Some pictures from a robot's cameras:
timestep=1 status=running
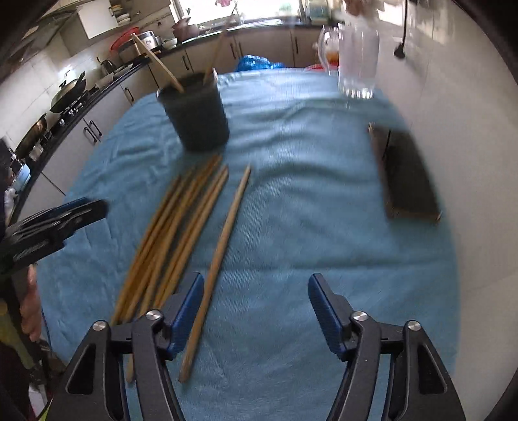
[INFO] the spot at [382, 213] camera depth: 17.9 centimetres.
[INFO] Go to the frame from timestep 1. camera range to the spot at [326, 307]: 8.4 centimetres.
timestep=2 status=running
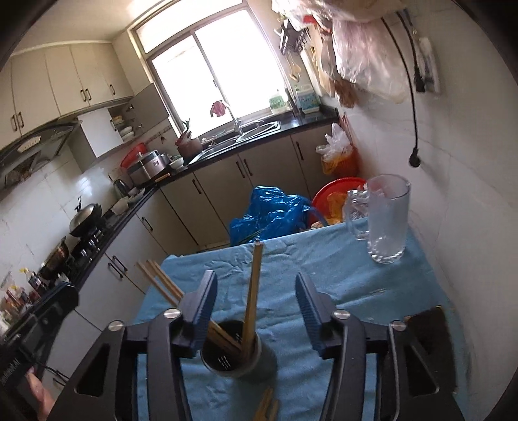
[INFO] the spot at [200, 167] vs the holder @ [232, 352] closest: The holder @ [232, 352].
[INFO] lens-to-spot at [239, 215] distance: 157.7 centimetres.
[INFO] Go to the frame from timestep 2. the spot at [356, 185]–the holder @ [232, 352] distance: 75.6 centimetres.
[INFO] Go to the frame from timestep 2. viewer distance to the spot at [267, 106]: 158.4 centimetres.
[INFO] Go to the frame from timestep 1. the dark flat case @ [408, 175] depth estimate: 18.5 centimetres.
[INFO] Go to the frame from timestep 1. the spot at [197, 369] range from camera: 13.5 centimetres.
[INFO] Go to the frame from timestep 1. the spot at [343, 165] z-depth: 21.6 centimetres.
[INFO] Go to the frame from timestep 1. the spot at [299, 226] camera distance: 18.8 centimetres.
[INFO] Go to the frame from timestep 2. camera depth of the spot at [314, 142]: 116.3 centimetres.
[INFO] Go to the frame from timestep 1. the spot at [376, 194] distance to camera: 19.1 centimetres.
